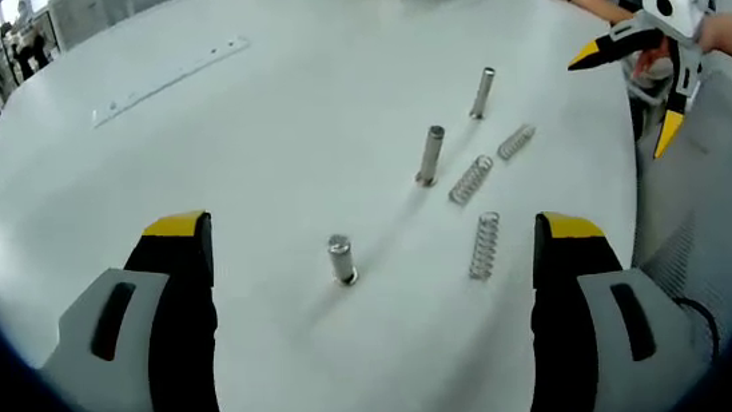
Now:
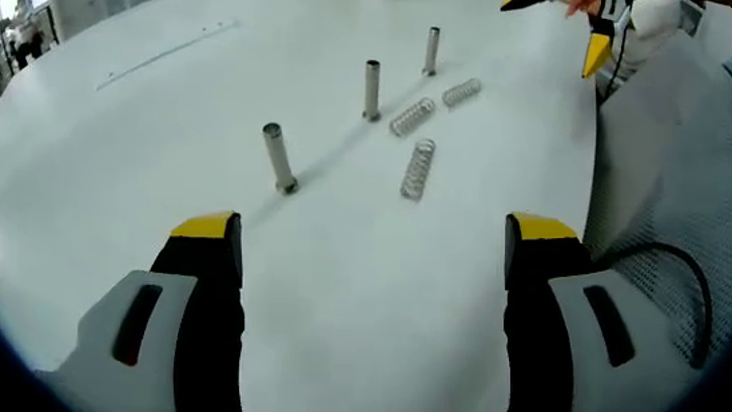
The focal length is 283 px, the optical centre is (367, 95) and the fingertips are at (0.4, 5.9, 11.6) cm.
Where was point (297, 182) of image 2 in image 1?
[355, 272]
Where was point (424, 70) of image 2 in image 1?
[471, 112]
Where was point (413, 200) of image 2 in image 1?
[480, 283]
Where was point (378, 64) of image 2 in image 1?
[441, 131]
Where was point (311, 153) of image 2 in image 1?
[365, 229]
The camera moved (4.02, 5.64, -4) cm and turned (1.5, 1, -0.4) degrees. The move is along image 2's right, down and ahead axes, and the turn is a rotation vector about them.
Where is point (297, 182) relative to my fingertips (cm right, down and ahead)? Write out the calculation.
In image 1: (355, 272)
Lens distortion: too large to triangulate
Depth by eye ≈ 19.8 cm
Right of the camera ≈ -5.2 cm
Down from the camera ≈ 6.4 cm
Offset = (right, down, depth) - fingertips = (-5.2, 6.4, 19.8) - (0.4, 5.9, 11.6) = (-5.6, 0.5, 8.2) cm
Is that point where the fingertips would close? no
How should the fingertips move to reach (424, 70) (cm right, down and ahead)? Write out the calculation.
In image 1: (471, 112)
Lens distortion: small
With the camera's turn undone = (471, 112) rotated by (-1.5, -1, 0.4) degrees = (465, 120)
Shift in y = 120 - 70 = 50 px
Pixels from centre = 120 - 95 = 25 px
Depth = (focal length × move down - pixels from centre × move ahead) / shift = (283 × 5.64 - 25 × (-4)) / 50 = (1596.12 - (-100)) / 50 = 1696.12 / 50 = 33.9 cm
Right of the camera = (x - centre x) × depth / focal length = (424 - 367) × 33.9 / 283 = 6.8 cm
Down from the camera = (y - centre y) × depth / focal length = (70 - 95) × 33.9 / 283 = -3.0 cm
Offset = (right, down, depth) - fingertips = (6.8, -3.0, 33.9) - (0.4, 5.9, 11.6) = (6.4, -8.9, 22.3) cm
Is that point where the fingertips would close? no
